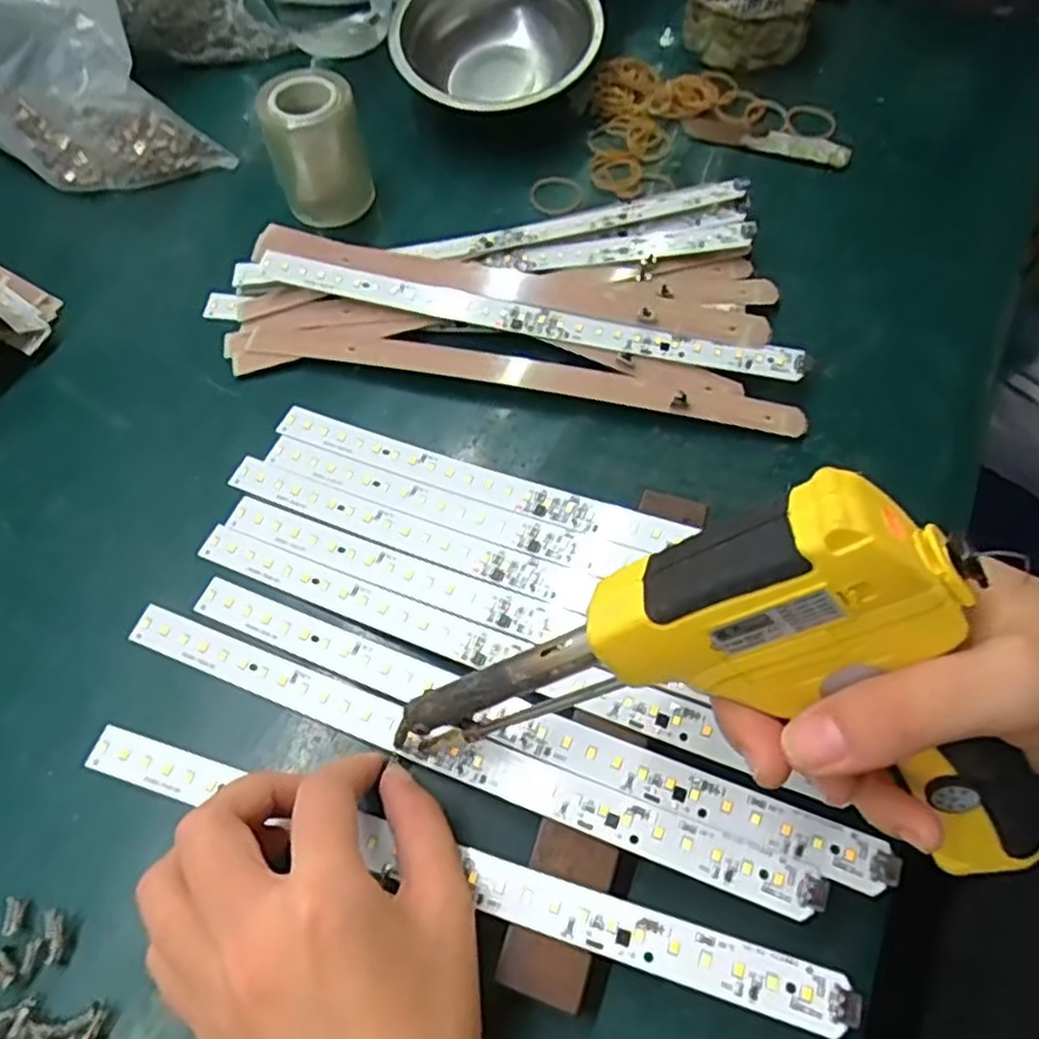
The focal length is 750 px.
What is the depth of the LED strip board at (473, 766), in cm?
28.3
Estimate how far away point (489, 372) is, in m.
0.371
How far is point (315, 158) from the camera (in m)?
0.393
